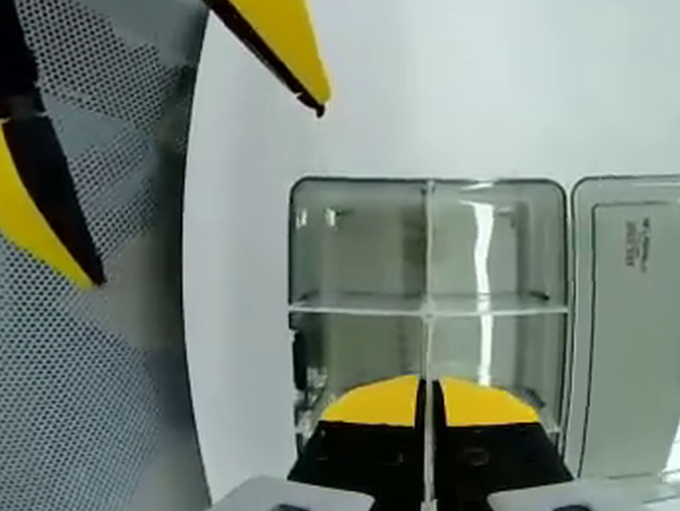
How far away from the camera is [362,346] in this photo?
0.21 m

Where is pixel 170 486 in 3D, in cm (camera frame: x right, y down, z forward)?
(-12.1, 15.9, 23.6)

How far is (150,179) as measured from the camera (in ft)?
0.79

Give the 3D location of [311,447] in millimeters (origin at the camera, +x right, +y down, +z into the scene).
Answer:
(-7, 39, 79)

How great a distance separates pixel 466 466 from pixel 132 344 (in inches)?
9.03

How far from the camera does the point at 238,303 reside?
22.6 cm

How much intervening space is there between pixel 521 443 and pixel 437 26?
216 millimetres

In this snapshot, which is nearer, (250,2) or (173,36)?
(250,2)

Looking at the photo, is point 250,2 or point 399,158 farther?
point 399,158

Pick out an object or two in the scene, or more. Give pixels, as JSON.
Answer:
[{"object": "open clear box", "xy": [342, 246]}, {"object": "clear divider", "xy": [429, 285]}]

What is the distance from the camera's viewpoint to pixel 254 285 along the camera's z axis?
0.22 metres

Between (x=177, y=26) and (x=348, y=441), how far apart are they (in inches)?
10.21

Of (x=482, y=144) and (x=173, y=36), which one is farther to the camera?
(x=173, y=36)

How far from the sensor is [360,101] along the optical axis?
21.3 centimetres

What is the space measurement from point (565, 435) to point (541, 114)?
16.6 cm

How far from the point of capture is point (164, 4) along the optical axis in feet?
0.70

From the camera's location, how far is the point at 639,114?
0.19 meters

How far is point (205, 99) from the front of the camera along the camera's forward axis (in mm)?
228
